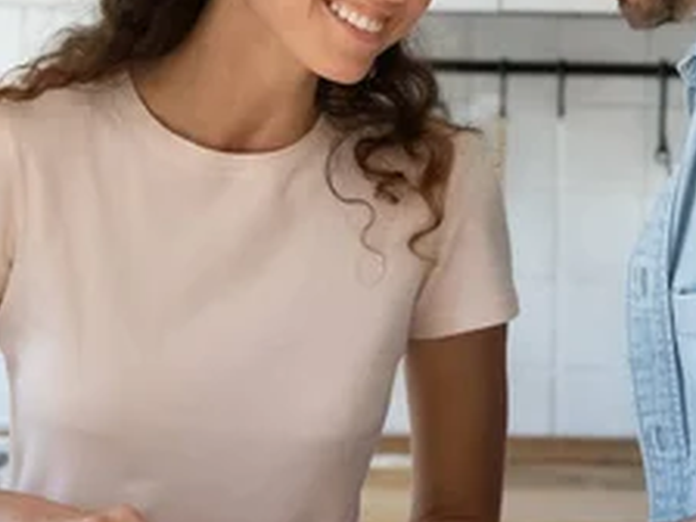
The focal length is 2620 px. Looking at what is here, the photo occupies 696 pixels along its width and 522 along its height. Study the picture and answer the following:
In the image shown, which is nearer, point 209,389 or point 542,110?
point 209,389

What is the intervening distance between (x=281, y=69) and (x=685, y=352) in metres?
0.67

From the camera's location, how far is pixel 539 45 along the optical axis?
3740 millimetres

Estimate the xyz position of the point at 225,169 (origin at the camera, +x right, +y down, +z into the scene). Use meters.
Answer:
(-0.11, -0.08, 2.31)

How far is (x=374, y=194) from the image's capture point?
7.57 feet

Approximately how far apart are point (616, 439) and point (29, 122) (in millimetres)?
1651

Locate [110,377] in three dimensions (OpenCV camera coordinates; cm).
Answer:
(-21, 10, 226)

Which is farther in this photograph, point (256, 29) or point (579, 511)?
point (579, 511)

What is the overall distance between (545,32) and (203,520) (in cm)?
163

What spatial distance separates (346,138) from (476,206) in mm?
132

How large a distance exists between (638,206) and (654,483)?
6.22 ft

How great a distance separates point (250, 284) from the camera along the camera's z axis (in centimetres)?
229

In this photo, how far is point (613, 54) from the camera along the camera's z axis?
12.3ft

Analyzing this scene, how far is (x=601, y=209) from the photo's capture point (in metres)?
3.76

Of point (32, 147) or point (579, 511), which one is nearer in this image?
point (32, 147)

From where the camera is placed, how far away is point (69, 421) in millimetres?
2262

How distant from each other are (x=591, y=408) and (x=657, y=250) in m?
1.99

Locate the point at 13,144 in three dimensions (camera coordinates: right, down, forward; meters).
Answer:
(-0.29, -0.10, 2.28)

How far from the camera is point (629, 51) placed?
3737 millimetres

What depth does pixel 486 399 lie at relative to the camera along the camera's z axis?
7.64 feet

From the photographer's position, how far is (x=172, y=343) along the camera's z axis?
2265 millimetres
